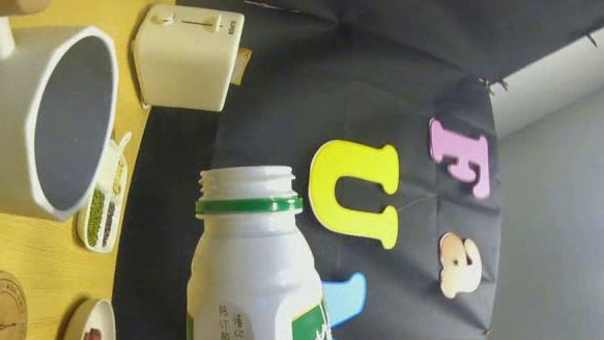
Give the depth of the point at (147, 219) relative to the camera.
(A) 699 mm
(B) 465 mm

(A) 699 mm

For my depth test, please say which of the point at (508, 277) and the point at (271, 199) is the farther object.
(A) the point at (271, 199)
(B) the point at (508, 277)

(B) the point at (508, 277)

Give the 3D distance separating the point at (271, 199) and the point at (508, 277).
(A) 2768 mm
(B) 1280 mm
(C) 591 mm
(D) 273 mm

(B) 1280 mm

